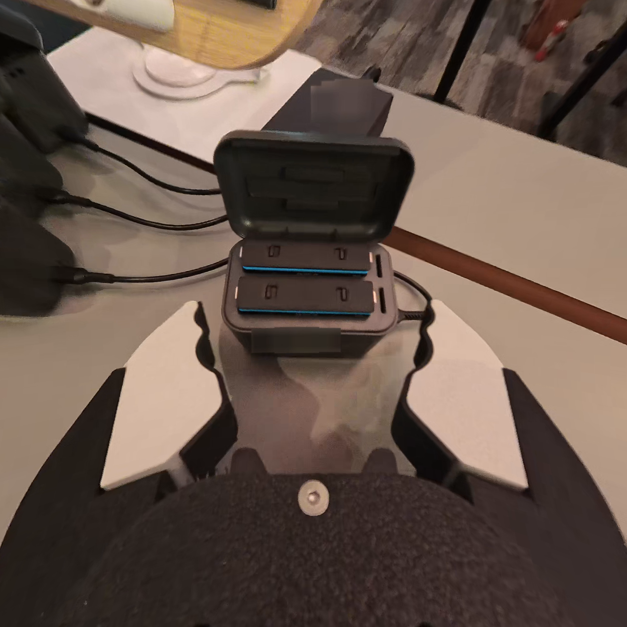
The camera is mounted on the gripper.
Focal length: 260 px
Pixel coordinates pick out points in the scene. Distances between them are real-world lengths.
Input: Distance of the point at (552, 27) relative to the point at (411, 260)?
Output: 2.412 metres
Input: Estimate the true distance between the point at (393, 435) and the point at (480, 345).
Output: 0.045 metres
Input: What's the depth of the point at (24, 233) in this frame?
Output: 0.135 metres
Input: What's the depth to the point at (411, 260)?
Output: 0.184 metres
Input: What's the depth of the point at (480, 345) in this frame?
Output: 0.092 metres
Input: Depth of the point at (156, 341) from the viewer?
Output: 0.094 metres
